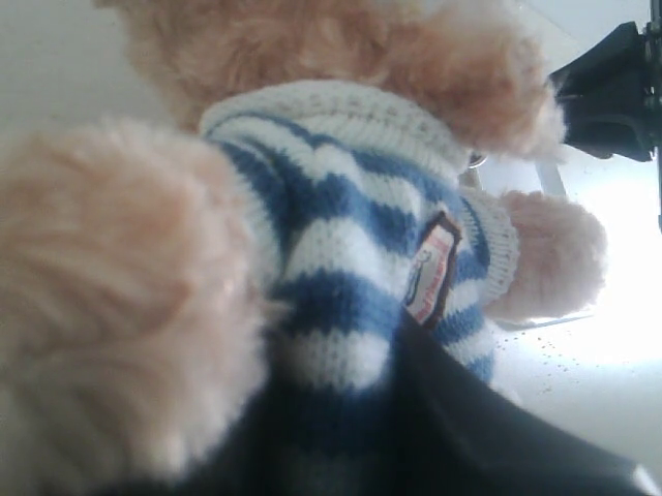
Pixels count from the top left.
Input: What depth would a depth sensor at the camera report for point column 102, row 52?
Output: 23.8 centimeters.
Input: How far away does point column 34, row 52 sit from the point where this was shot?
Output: 21.5 centimeters.
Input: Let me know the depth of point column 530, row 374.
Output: 39.4 centimeters.
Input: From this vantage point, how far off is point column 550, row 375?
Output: 41.6 centimeters.
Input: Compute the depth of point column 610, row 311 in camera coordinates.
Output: 54.9 centimeters.
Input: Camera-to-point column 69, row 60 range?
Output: 22.5 centimeters.
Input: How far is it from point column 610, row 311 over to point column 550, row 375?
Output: 18.2 centimeters.
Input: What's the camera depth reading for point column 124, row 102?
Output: 24.1 centimeters.
